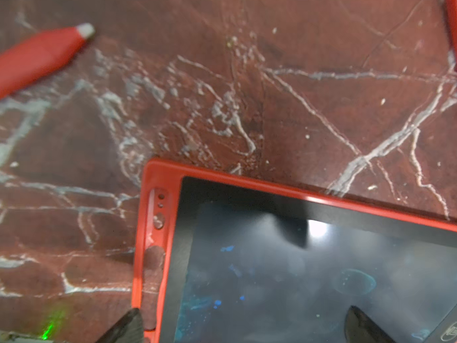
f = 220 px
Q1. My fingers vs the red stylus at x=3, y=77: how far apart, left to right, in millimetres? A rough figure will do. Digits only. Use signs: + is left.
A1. +77

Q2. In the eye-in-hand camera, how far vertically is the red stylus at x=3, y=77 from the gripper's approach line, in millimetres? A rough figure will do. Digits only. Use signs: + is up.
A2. +86

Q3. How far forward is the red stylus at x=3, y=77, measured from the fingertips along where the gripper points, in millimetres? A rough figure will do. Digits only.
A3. 17

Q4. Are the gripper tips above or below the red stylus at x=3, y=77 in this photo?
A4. below

